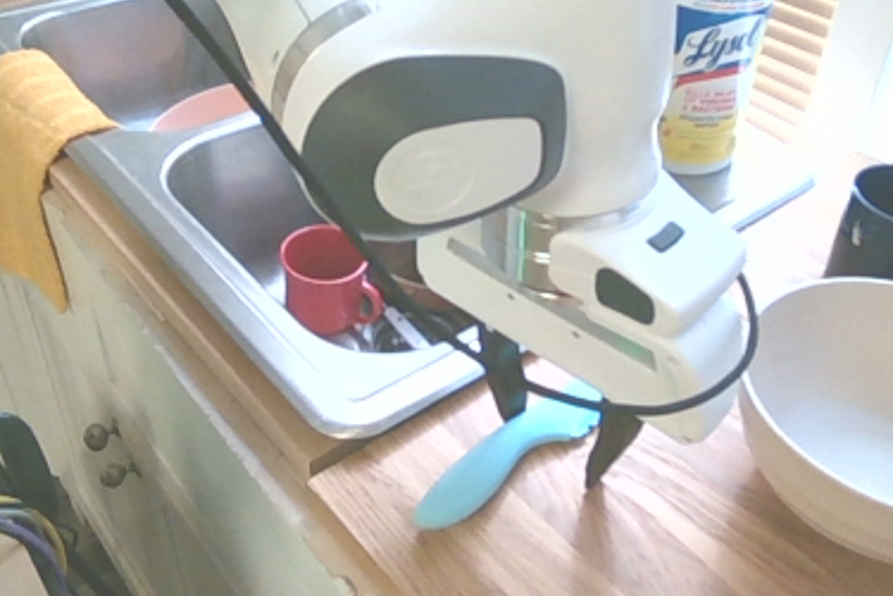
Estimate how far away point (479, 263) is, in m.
0.531
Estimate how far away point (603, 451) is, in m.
0.537
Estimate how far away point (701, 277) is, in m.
0.424
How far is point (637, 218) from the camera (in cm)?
43.7
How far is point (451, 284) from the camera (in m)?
0.559
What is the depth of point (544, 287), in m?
0.474
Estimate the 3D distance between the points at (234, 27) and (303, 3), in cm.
5.4
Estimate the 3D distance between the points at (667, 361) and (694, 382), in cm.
1.6
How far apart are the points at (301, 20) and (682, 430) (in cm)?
26.8
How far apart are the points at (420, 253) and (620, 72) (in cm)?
21.5
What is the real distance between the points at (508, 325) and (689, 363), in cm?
12.6
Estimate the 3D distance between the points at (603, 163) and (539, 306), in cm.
11.5
